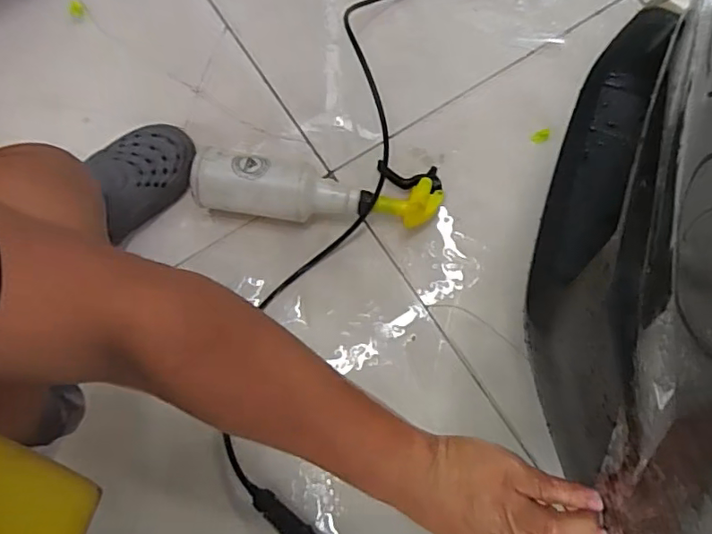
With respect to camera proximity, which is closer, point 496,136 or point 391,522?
point 391,522

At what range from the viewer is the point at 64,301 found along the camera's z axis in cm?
30.1

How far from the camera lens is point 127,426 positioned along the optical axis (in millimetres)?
728

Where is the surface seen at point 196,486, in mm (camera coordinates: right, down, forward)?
(-201, 280, 725)

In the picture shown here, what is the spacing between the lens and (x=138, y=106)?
2.864 feet

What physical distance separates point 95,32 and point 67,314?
31.56 inches

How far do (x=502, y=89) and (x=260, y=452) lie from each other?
25.71 inches

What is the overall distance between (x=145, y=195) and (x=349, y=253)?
299 mm

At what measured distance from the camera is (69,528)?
15.8 centimetres

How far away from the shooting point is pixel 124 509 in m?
0.709

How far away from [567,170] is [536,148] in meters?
0.328

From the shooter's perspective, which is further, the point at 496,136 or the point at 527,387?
the point at 496,136

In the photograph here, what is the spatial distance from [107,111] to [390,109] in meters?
0.430

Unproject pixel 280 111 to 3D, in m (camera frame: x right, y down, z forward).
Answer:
(-0.116, -0.244, 0.884)

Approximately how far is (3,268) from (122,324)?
61 mm

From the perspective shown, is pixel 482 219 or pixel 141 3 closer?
pixel 482 219

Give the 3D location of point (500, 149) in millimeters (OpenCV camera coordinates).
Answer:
(223, -181, 838)

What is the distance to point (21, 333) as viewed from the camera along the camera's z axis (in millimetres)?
296

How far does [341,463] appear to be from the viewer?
1.269 ft

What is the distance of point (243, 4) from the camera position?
3.183 feet

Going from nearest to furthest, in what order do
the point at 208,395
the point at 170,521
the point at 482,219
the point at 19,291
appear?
the point at 19,291 → the point at 208,395 → the point at 170,521 → the point at 482,219

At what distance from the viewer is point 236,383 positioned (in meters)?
0.350

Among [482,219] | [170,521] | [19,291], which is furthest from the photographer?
[482,219]
